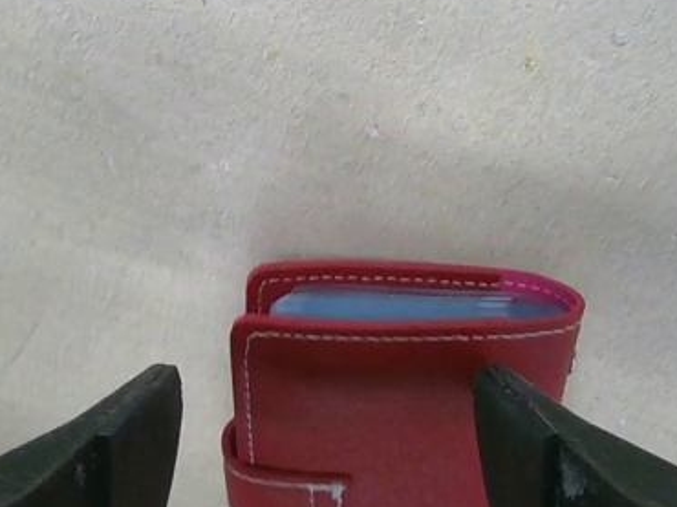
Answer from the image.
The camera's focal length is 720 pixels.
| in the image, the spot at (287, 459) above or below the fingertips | below |
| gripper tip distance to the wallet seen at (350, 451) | 2 cm |
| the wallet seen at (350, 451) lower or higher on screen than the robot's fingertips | lower |
